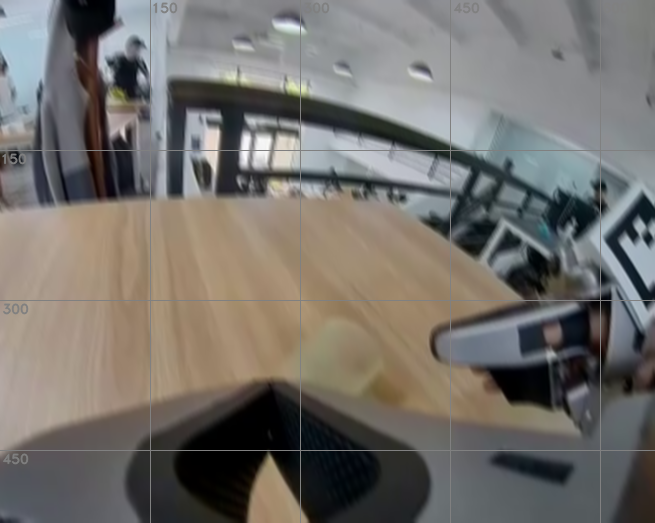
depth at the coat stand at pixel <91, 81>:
42 cm
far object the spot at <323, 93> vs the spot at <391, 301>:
the spot at <323, 93>
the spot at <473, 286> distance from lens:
55 cm
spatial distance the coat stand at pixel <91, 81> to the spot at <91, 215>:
49 cm
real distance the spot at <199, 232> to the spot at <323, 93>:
758 cm
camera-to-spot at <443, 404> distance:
28 cm
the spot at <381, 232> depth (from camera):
64 cm
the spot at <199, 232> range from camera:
41 cm
